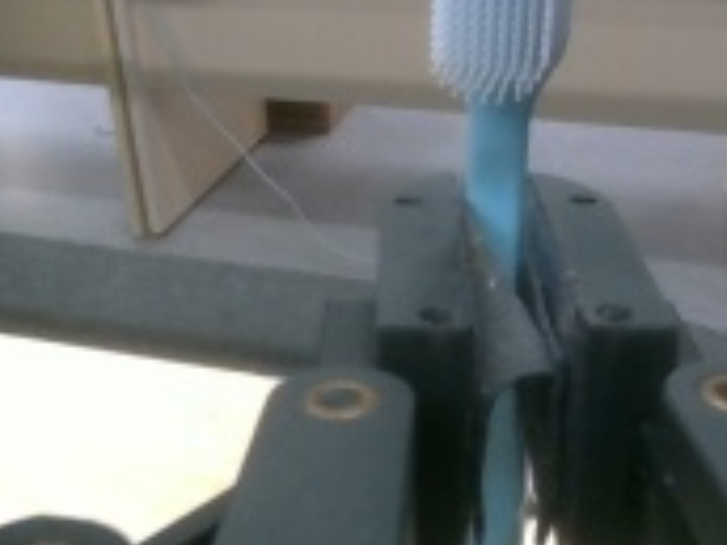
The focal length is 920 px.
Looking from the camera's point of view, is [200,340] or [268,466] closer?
[268,466]

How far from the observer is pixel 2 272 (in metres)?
1.820

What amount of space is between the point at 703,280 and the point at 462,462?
1.705 meters

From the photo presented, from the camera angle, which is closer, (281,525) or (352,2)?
(281,525)

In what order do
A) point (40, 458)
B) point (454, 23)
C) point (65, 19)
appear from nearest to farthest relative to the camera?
point (454, 23), point (40, 458), point (65, 19)

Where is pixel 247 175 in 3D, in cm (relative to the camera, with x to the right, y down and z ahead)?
(-26.6, -22.8, 212.9)

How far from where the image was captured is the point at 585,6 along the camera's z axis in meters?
1.387

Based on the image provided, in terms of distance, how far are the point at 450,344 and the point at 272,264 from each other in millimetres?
1729

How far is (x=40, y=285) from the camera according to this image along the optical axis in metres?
1.772

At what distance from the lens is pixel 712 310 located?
1593 millimetres

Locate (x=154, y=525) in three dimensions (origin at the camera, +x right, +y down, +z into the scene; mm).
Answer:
(-85, 103, 391)

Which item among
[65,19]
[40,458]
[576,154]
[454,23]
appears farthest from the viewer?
[576,154]

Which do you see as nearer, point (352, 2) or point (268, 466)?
point (268, 466)

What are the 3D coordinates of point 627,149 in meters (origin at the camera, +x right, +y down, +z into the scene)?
(0.637, -0.296, 2.161)

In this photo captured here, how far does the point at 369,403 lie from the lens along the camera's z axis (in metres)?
0.071

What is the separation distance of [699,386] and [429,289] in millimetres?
25

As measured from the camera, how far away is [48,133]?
239.3 cm

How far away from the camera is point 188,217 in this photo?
1967 mm

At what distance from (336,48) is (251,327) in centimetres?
50.8

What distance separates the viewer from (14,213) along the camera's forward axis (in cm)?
201.9

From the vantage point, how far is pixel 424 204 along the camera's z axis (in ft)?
0.325

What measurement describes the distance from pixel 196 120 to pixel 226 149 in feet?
0.488

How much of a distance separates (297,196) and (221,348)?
0.561 metres
